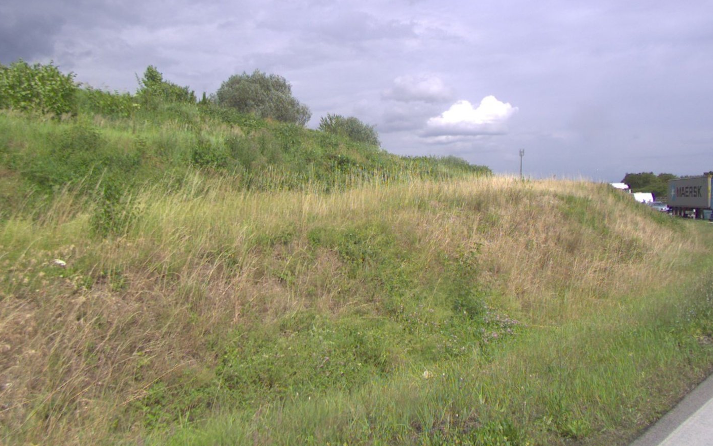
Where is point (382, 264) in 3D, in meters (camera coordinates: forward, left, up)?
(8.00, -0.40, -0.63)

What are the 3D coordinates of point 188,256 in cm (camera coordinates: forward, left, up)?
(606, 204, -40)

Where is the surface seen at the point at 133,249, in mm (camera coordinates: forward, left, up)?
(5918, 2672, -306)

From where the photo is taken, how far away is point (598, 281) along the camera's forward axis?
434 inches

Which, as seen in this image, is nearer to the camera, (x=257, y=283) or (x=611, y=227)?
(x=257, y=283)

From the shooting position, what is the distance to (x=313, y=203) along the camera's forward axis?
990 centimetres

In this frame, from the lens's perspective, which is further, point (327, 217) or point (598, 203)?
point (598, 203)

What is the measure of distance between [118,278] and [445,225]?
6846 millimetres

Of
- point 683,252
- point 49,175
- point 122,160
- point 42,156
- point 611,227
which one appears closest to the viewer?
point 49,175

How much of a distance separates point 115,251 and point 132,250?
207 mm

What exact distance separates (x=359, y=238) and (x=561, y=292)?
4570mm

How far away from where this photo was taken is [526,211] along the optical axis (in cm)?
1425

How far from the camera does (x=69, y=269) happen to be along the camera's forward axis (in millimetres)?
5126

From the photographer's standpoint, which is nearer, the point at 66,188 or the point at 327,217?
the point at 327,217

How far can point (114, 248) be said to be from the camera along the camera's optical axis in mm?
5851

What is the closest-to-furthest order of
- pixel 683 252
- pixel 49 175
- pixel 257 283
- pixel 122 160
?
1. pixel 257 283
2. pixel 49 175
3. pixel 122 160
4. pixel 683 252

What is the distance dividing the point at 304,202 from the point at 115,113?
12.2 m

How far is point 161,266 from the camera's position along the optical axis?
581 cm

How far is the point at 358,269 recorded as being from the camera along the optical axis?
7581mm

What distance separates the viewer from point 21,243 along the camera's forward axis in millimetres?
6082

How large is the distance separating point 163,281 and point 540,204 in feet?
42.5

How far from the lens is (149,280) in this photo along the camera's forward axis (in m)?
5.56

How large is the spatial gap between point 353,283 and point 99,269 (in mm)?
3269
